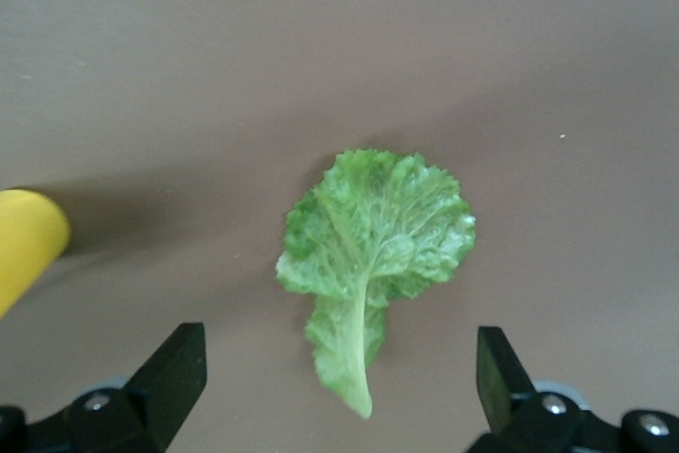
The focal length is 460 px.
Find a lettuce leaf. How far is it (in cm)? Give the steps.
Position in the image: (381, 231)
Edges: (312, 342), (424, 158)
Apparent size = √((424 - 312)² + (342 - 158)²) = 215 px
Physical size ≈ 14.0 cm
Distance from the camera = focal length × physical size / apparent size = 460 × 14.0 / 215 = 30.0 cm
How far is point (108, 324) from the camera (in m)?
0.299
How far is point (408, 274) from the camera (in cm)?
30.2
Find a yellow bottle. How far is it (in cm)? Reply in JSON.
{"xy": [29, 225], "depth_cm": 24.2}
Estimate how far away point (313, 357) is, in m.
0.331
